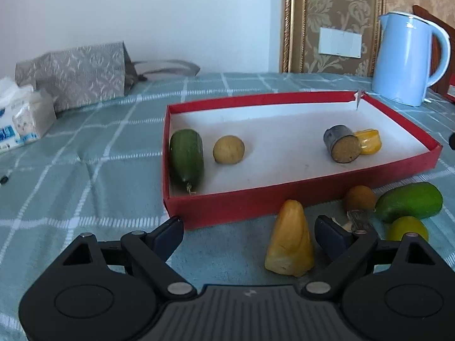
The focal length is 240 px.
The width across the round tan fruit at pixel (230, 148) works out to 3.1 centimetres.
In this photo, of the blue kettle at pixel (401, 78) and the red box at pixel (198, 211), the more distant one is the blue kettle.
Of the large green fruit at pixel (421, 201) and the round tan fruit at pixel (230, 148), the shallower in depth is the large green fruit.
